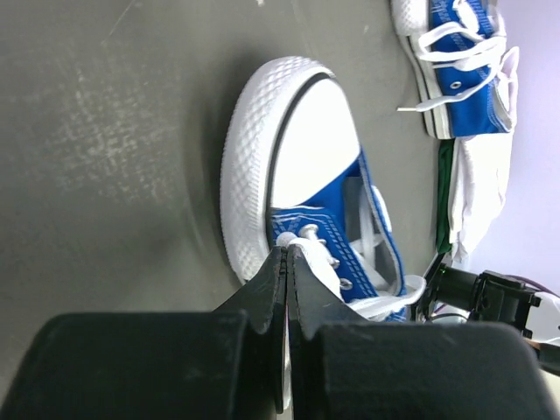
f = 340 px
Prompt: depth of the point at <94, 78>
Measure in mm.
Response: 113 mm

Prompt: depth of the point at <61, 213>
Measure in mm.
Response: 114 mm

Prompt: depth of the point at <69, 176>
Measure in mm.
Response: 114 mm

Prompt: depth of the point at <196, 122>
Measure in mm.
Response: 149 mm

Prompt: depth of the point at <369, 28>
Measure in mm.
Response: 249 mm

